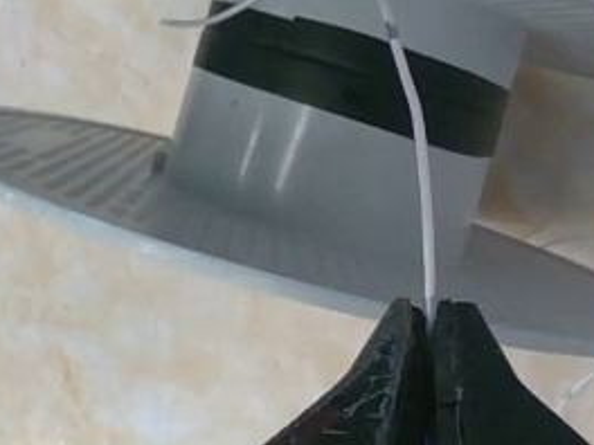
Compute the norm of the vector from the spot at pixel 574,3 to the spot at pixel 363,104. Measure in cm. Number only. 5.7
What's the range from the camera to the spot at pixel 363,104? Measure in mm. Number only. 215
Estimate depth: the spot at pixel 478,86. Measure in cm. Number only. 22.4
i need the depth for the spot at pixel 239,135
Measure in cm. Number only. 22.3
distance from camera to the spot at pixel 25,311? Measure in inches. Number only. 16.8
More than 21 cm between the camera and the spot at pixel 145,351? Yes.
